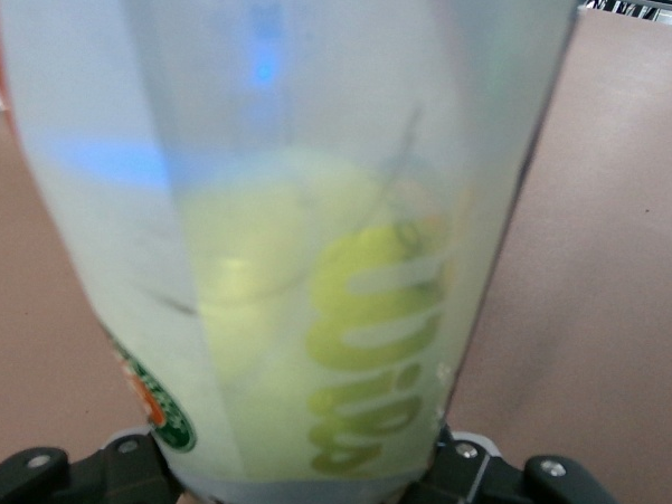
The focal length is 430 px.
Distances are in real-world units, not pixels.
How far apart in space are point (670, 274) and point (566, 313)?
9.8 centimetres

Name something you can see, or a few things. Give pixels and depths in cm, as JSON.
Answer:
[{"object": "can wall", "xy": [287, 150], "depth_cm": 6.4}, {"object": "ball", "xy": [299, 317], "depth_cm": 7.4}]

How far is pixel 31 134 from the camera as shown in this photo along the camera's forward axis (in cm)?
6.6

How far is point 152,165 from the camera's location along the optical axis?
0.063m

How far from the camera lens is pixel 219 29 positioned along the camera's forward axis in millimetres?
57

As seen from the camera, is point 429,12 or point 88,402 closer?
point 429,12

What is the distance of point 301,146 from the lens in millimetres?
64

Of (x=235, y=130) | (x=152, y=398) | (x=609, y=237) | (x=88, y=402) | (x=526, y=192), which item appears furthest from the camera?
(x=526, y=192)

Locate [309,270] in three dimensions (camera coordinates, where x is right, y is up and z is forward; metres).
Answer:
(-0.004, -0.003, 0.071)

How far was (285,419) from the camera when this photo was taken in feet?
0.268

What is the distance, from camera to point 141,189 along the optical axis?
0.213 ft

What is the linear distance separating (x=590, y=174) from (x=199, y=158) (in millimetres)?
409

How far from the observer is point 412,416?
3.57 inches

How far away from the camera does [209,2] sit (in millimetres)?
55

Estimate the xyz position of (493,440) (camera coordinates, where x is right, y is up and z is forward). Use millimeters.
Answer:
(71, -85, 192)

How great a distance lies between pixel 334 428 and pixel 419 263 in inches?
1.44

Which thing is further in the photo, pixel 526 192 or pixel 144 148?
pixel 526 192
